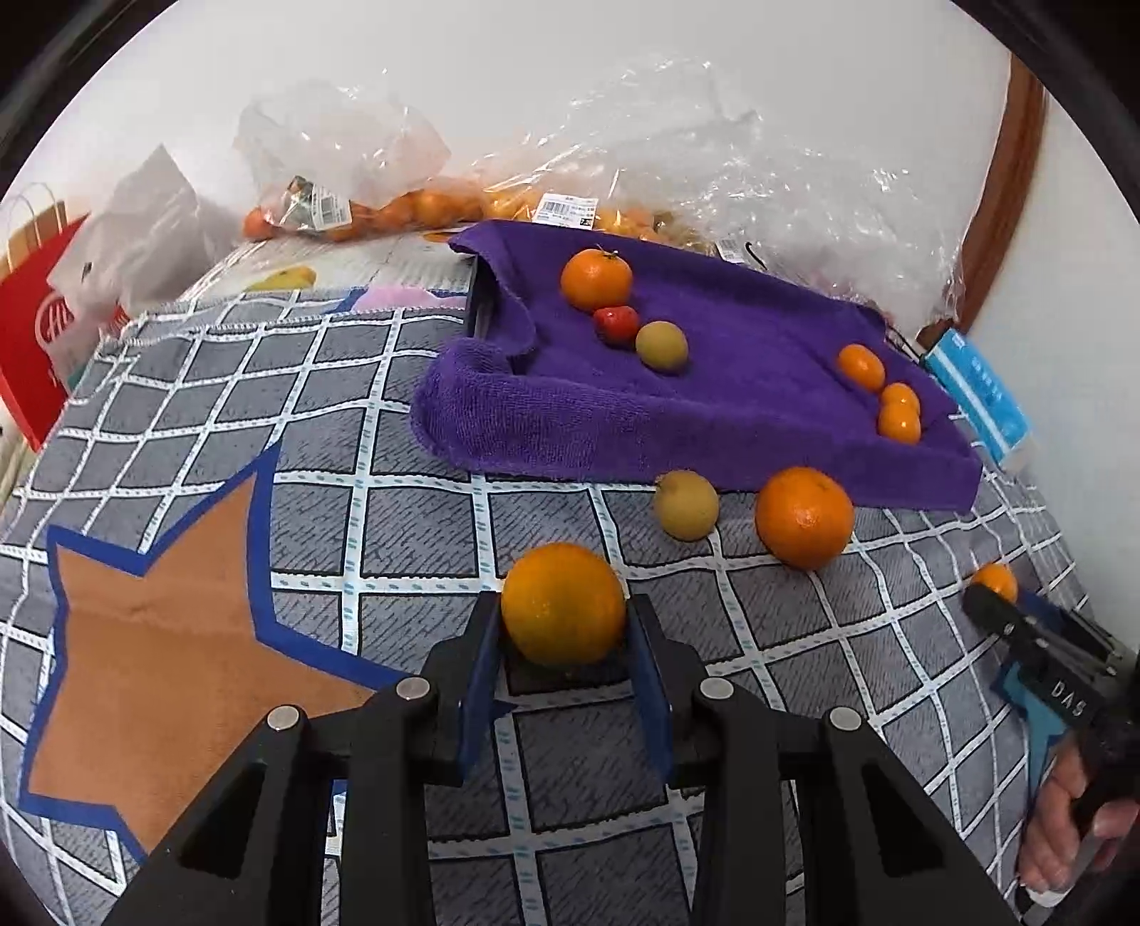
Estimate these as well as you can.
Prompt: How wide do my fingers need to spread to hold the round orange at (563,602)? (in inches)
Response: 1.2 inches

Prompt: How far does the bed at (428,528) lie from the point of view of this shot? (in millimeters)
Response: 134 millimeters

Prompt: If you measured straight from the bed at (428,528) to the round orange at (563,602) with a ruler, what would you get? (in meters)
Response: 0.055 meters

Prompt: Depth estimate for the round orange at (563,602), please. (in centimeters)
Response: 10.3 centimeters

